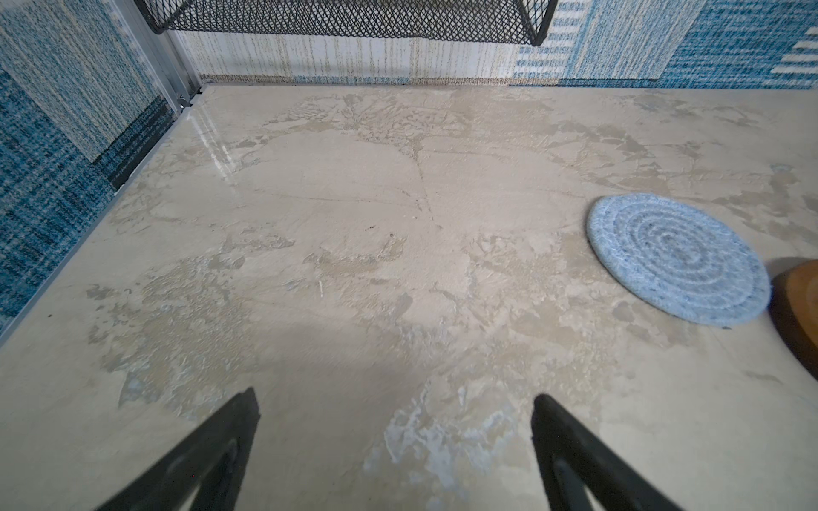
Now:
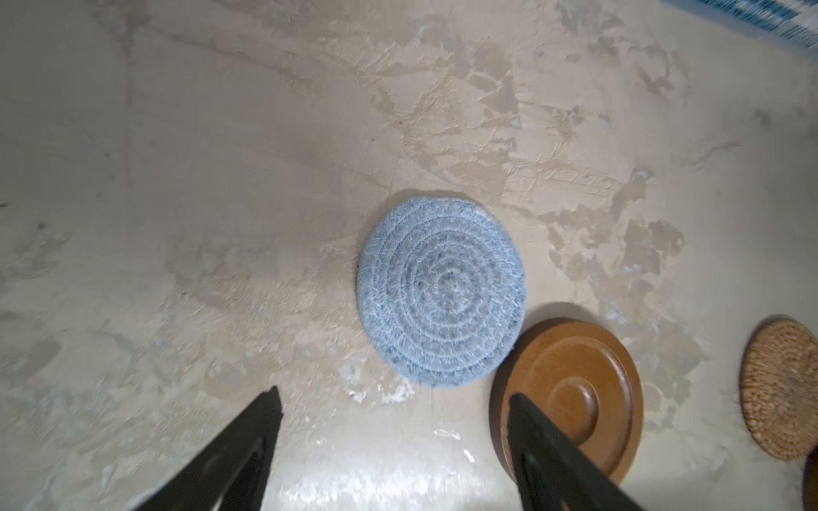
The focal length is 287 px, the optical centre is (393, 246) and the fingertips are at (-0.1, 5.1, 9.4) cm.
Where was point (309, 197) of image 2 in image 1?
[534, 207]
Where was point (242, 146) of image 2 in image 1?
[484, 188]
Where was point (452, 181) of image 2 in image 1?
[626, 189]
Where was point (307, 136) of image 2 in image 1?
[519, 179]
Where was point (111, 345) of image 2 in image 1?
[442, 297]
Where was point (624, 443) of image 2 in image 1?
out of view
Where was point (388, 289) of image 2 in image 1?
[623, 248]
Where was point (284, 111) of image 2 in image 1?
[501, 170]
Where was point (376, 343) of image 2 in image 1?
[637, 286]
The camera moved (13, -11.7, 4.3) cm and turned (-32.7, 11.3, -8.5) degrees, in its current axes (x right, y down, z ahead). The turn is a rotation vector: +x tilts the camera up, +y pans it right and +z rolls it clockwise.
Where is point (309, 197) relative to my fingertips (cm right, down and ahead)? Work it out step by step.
In image 1: (534, 207)
Lens distortion: small
Without the rotation = (534, 207) rotated by (32.7, -11.3, 8.5) degrees = (512, 40)
Shift in x = 512 - 309 = 203 px
Pixels from centre = 512 - 393 = 119 px
Depth = (focal length * move right - pixels from centre * move ahead) / shift = (287 * 13 - 119 * 4.3) / 203 = (3731 - 511.7) / 203 = 3219.3 / 203 = 15.9 cm
Right of the camera: about -4.6 cm
Down from the camera: about -2.5 cm
Offset = (right, down, depth) - fingertips = (-4.6, -2.5, 15.9) - (-0.1, 5.1, 9.4) = (-4.5, -7.6, 6.5) cm
Between the fingers? no
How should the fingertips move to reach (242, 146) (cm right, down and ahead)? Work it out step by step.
In image 1: (484, 188)
Lens distortion: small
Without the rotation = (484, 188) rotated by (32.7, -11.3, 8.5) degrees = (467, -5)
Shift in x = 467 - 242 = 225 px
Pixels from centre = 467 - 393 = 74 px
Depth = (focal length * move right - pixels from centre * move ahead) / shift = (287 * 13 - 74 * 4.3) / 225 = (3731 - 318.2) / 225 = 3412.8 / 225 = 15.2 cm
Right of the camera: about -8.0 cm
Down from the camera: about -5.0 cm
Offset = (right, down, depth) - fingertips = (-8.0, -5.0, 15.2) - (-0.1, 5.1, 9.4) = (-7.9, -10.1, 5.8) cm
Between the fingers? no
